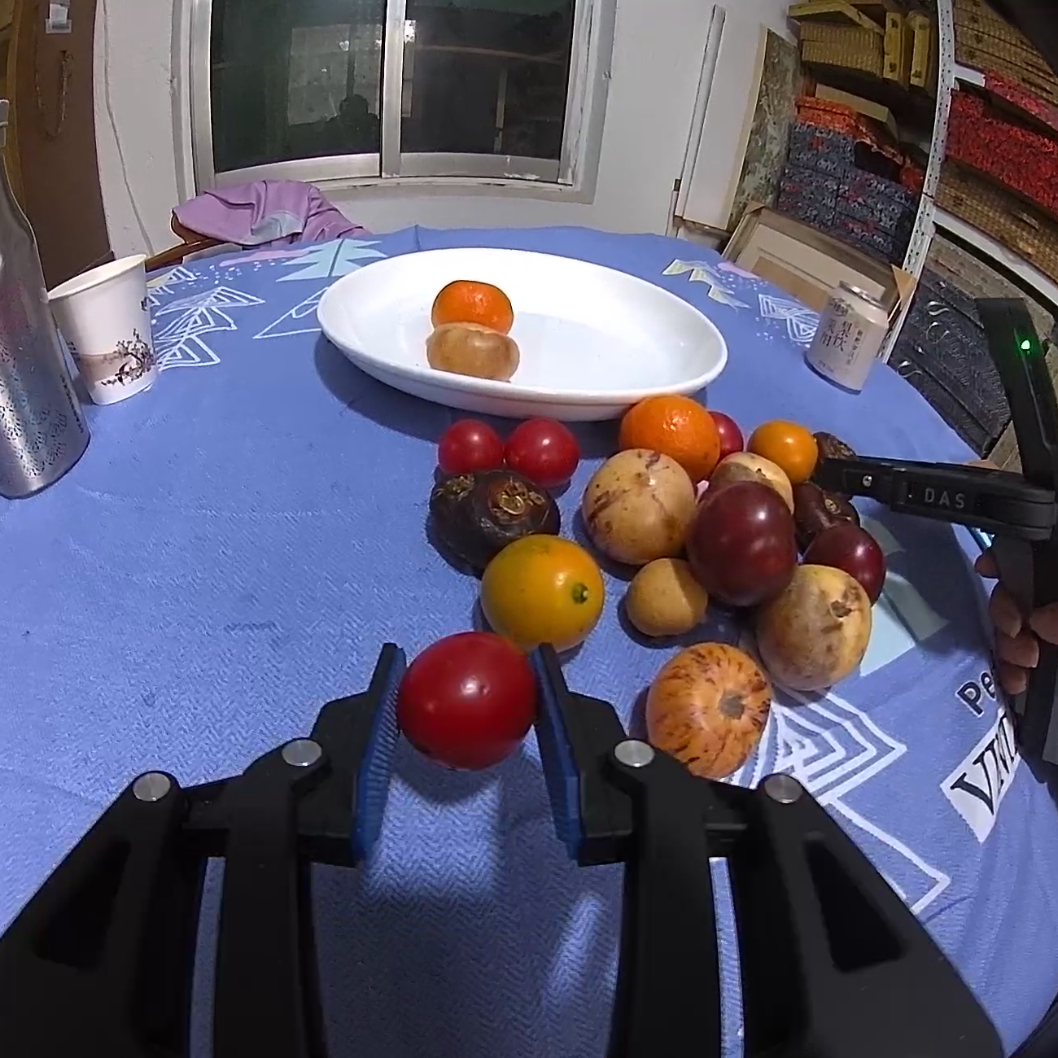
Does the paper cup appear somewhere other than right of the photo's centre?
yes
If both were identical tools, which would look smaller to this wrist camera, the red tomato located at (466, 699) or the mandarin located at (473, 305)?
the mandarin
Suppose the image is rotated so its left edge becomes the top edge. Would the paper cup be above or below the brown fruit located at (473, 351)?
above
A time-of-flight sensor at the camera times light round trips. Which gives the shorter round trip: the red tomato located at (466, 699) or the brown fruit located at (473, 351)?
the red tomato
